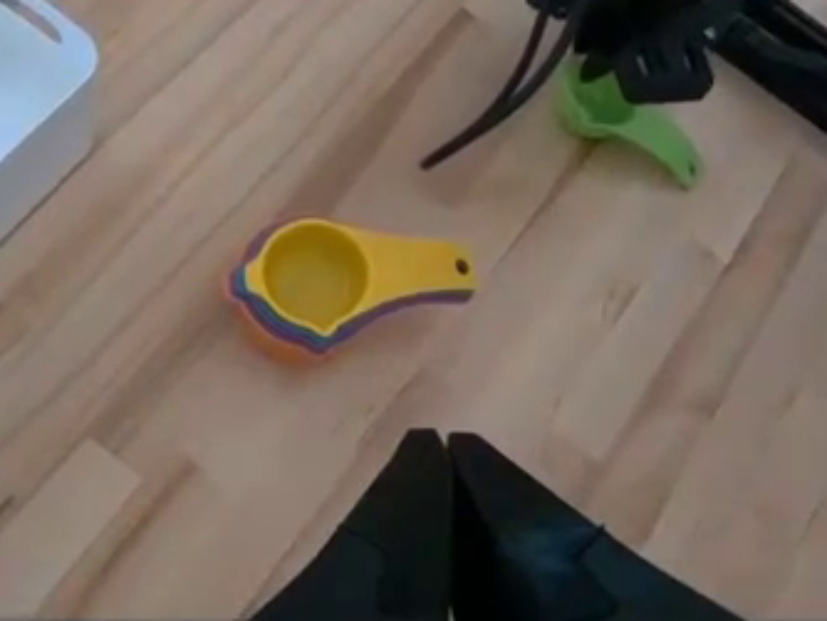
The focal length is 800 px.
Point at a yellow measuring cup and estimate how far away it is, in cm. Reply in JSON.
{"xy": [330, 273], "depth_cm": 47.2}
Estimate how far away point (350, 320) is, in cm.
45.7
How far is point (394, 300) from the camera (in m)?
0.464
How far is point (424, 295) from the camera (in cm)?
47.4
